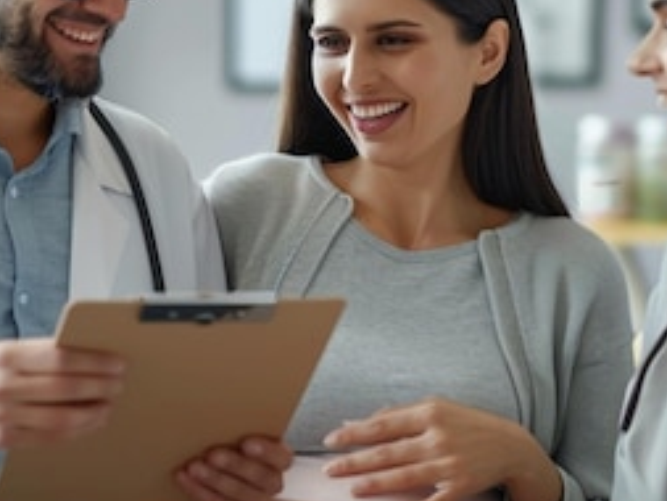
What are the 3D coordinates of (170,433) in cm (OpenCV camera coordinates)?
(-15, 17, 202)

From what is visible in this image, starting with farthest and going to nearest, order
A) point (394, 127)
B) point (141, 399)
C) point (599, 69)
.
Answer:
1. point (599, 69)
2. point (394, 127)
3. point (141, 399)

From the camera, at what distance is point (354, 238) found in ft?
7.86

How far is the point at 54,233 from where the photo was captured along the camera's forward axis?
7.38 ft

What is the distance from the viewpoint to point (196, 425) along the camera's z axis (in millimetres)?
2028

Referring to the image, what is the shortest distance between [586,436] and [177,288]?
46cm

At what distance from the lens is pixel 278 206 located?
244cm

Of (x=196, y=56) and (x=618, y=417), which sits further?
(x=196, y=56)

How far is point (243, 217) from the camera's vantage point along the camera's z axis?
2.45 metres

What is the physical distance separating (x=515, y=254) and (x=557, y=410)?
170 millimetres

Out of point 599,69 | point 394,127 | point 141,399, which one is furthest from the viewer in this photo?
point 599,69

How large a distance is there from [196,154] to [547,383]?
2775 millimetres

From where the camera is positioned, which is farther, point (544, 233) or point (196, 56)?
point (196, 56)

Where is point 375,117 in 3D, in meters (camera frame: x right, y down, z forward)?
(0.04, -0.14, 2.35)

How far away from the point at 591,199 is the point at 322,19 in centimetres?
225

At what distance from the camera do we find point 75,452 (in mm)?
1983

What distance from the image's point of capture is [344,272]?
2.37 metres

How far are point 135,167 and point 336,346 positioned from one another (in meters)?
0.28

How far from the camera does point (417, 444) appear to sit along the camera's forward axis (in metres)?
2.18

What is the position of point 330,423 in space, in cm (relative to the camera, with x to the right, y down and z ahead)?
(0, 18, 233)

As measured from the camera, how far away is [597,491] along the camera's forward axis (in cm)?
234

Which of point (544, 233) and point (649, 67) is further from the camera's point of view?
point (544, 233)

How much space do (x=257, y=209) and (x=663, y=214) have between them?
2.26 metres
